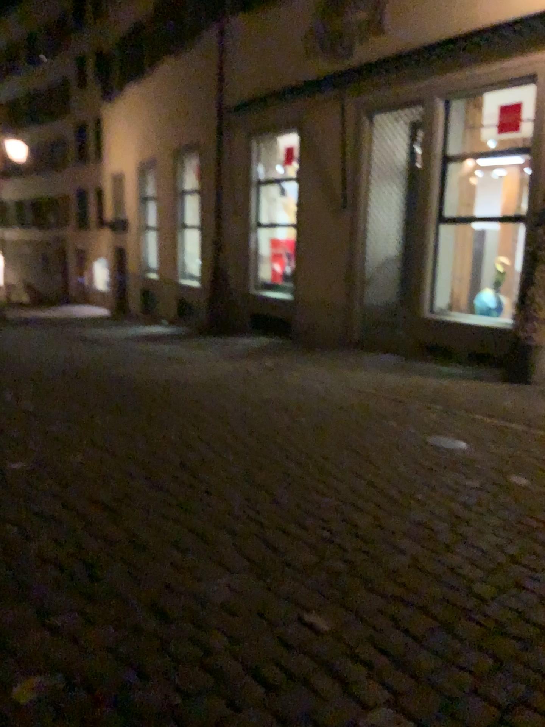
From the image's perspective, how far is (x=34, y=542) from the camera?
9.30 ft

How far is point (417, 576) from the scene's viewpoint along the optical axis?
2.71 metres

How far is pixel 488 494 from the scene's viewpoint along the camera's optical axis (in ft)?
12.6

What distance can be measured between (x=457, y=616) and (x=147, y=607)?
1215mm

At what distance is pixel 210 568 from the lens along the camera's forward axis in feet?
8.72

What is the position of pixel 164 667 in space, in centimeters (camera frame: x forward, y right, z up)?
(200, -35, -102)

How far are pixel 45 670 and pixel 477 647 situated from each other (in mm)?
1503

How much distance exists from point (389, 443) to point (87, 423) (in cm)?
226

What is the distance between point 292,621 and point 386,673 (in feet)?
1.34

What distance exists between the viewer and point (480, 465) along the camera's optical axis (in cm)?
432

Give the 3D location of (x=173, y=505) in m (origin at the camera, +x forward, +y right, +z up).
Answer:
(3.32, -0.53, -0.82)

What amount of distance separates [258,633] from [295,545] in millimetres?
743

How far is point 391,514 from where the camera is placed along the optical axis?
3410 millimetres

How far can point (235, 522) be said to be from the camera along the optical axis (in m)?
3.17

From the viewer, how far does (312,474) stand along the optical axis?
3980 mm

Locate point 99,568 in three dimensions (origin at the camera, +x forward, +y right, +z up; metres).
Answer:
(2.61, -0.74, -0.91)

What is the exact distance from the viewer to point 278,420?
4.89 m
